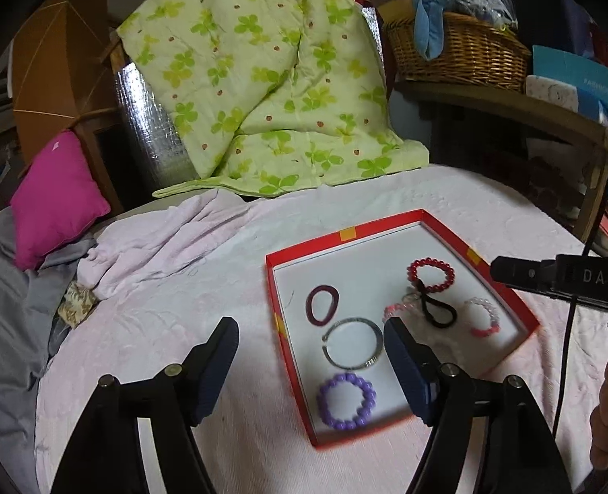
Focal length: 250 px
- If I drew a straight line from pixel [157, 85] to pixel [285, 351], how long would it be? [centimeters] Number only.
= 91.1
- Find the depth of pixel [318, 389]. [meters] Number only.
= 0.207
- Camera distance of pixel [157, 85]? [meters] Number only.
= 0.605
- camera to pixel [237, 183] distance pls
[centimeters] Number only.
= 62.5
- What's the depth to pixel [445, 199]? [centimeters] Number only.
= 44.9
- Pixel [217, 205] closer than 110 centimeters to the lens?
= Yes
